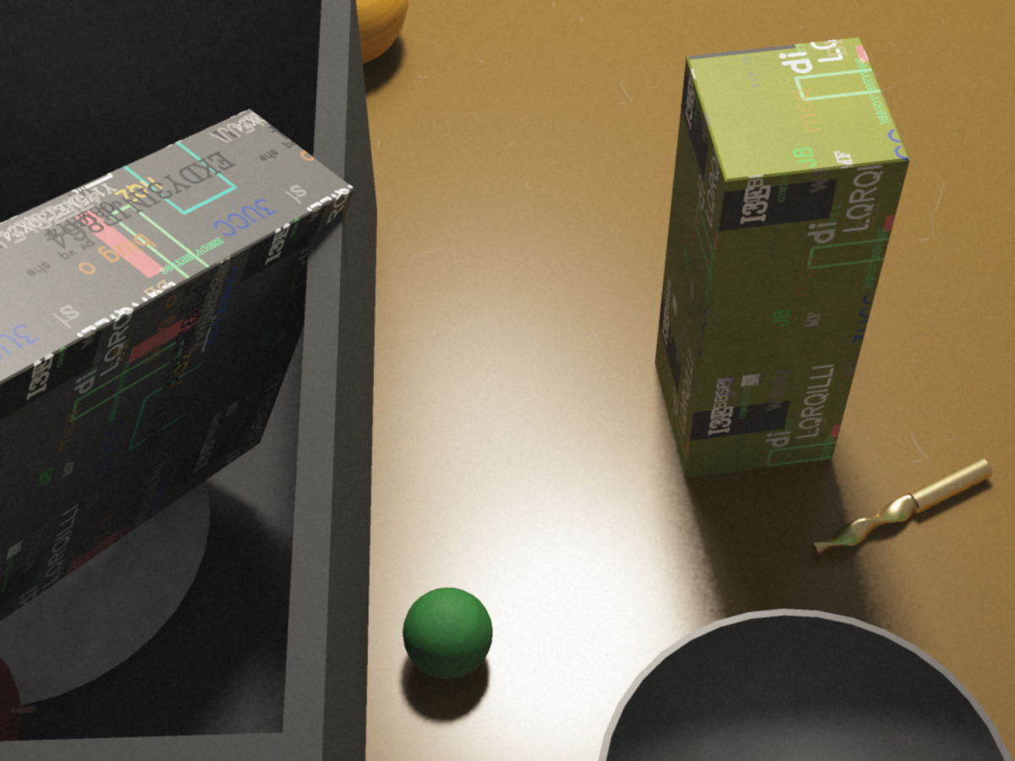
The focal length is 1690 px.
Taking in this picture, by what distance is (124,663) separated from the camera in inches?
29.65

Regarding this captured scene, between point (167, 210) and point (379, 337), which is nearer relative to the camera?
point (167, 210)

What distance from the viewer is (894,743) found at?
0.712 m

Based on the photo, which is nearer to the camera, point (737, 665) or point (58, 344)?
point (58, 344)

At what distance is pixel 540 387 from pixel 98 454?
26.7cm

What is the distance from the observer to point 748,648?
0.715 metres

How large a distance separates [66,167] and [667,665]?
1.336 feet

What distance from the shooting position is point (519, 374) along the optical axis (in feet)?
2.797

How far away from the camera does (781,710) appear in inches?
28.54

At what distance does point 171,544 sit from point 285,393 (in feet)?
0.343

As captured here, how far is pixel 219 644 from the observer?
2.488 feet

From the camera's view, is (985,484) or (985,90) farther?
(985,90)

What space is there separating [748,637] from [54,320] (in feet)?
1.041

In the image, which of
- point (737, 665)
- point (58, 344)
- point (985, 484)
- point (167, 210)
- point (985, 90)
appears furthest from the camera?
point (985, 90)

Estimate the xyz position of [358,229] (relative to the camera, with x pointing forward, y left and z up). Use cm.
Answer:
(77.3, 6.8, 6.9)

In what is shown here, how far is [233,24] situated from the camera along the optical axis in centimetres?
79.6

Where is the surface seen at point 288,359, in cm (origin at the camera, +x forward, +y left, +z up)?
(74.8, 9.7, 0.9)

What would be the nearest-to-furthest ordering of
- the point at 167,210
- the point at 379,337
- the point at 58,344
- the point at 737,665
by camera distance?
the point at 58,344
the point at 167,210
the point at 737,665
the point at 379,337

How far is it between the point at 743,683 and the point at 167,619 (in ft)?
0.834

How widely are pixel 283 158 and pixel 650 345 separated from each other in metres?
0.253

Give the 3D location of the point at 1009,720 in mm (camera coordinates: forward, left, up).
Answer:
(737, -219, -148)

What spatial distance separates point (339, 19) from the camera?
2.494ft

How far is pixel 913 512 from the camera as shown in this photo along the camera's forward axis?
797 mm
